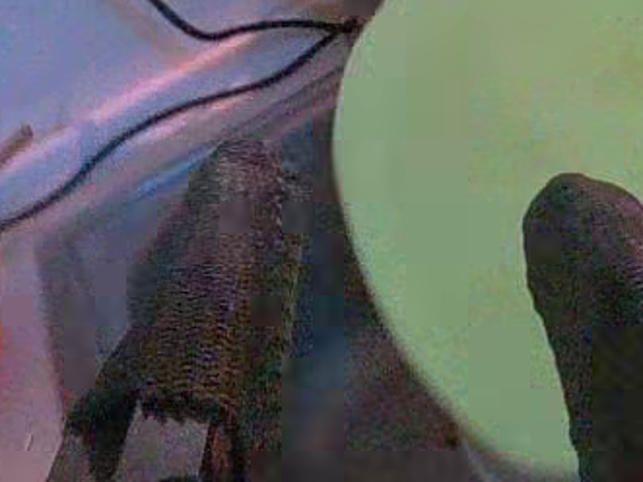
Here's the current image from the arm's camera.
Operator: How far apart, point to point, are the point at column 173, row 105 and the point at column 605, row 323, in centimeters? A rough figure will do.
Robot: In the real scene, the point at column 173, row 105 and the point at column 605, row 323 are separated by 48 centimeters, point to point.
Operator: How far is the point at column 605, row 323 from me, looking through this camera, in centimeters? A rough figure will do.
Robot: From the viewpoint of this photo, the point at column 605, row 323 is 8 centimeters away.
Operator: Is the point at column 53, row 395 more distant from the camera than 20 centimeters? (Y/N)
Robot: Y
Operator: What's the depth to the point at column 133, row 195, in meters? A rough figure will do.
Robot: From the lens, the point at column 133, row 195 is about 0.47 meters away.
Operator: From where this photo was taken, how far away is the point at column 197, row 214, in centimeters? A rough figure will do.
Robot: The z-distance from the camera to the point at column 197, row 214 is 8 centimeters.
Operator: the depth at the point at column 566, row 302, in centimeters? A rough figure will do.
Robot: Measured from the camera, the point at column 566, row 302 is 9 centimeters away.
